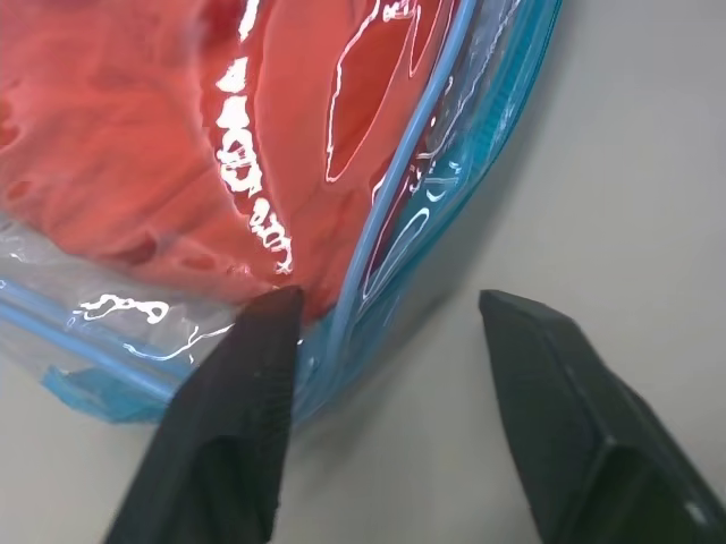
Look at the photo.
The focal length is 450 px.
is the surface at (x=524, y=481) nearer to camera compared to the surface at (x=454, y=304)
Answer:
yes
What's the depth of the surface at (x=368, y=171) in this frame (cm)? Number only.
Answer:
9.8
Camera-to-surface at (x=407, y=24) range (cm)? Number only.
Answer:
10.2
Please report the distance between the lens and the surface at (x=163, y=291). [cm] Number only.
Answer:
11.4
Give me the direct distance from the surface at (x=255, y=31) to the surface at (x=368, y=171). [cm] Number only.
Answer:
5.6
